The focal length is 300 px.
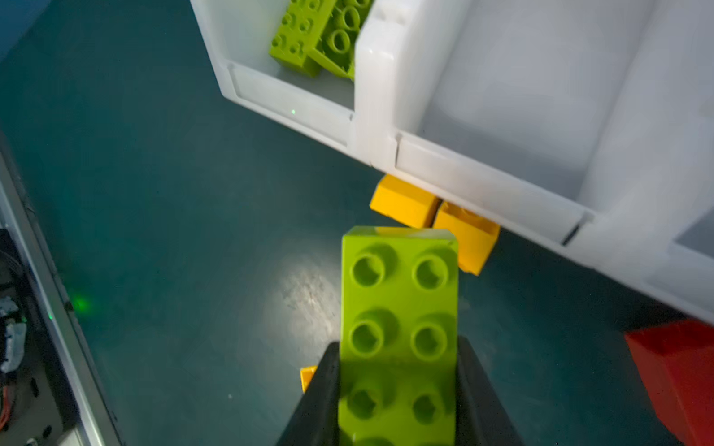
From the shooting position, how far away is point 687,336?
0.132 metres

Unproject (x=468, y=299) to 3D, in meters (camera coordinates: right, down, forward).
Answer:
(0.067, 0.042, 0.181)

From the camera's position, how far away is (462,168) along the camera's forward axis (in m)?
0.143

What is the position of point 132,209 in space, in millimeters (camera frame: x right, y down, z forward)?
(-190, -13, 277)

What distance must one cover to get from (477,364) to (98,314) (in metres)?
0.318

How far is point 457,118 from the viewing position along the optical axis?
0.182m

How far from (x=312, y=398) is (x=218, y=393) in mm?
198

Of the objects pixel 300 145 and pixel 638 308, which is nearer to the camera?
pixel 638 308

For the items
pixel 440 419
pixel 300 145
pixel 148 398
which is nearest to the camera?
pixel 440 419

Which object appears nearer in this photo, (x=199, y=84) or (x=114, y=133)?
(x=199, y=84)

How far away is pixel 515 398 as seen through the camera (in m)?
0.171

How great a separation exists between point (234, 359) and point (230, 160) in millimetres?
137

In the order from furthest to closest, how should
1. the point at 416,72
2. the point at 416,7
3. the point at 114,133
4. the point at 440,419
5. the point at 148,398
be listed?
the point at 114,133 → the point at 148,398 → the point at 416,72 → the point at 416,7 → the point at 440,419

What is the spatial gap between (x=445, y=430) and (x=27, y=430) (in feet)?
1.156

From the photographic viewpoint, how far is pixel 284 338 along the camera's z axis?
0.222 meters

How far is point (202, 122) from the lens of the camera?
0.257m

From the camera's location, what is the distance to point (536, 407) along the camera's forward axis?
0.549ft

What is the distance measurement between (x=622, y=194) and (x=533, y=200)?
0.106ft

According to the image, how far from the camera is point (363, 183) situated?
0.677 feet

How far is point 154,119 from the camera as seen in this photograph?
0.275 meters

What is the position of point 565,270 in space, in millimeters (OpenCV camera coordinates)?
(117, 24, 163)

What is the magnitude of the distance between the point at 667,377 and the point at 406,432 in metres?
0.131

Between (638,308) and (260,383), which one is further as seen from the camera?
(260,383)
